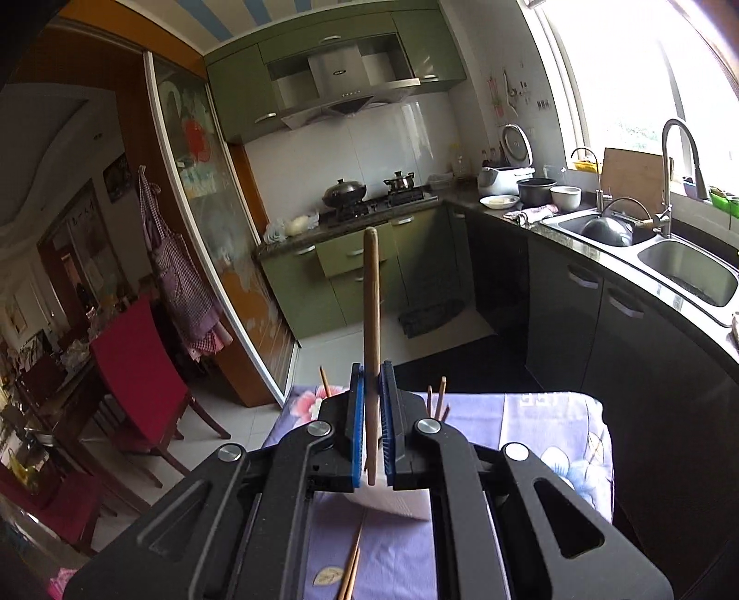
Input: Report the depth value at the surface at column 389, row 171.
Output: Seen from the camera, the surface at column 389, row 171 lies at a depth of 7.0 ft.
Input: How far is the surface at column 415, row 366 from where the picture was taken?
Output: The surface at column 415, row 366 sits 5.4 ft from the camera.
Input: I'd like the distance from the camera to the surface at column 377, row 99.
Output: In camera coordinates, the surface at column 377, row 99 has a depth of 5.5 ft.
